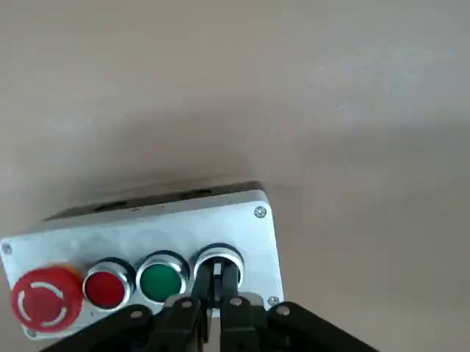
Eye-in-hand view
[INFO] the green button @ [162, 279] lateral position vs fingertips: 0.031m left.
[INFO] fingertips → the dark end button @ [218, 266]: 0.008m.
